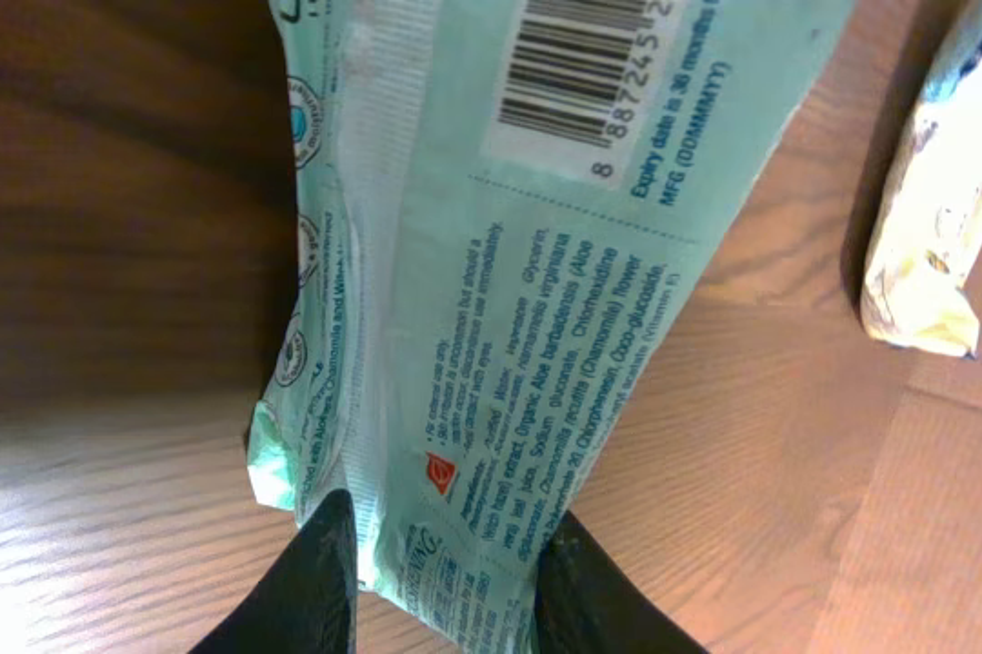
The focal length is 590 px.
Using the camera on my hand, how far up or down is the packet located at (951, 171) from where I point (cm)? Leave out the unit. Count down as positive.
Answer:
-2.0
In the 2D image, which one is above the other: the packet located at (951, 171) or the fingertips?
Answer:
the packet located at (951, 171)
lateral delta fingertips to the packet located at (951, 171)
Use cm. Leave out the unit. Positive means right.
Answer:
+25.7
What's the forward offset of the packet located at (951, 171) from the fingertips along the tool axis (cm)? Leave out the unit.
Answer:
22.4
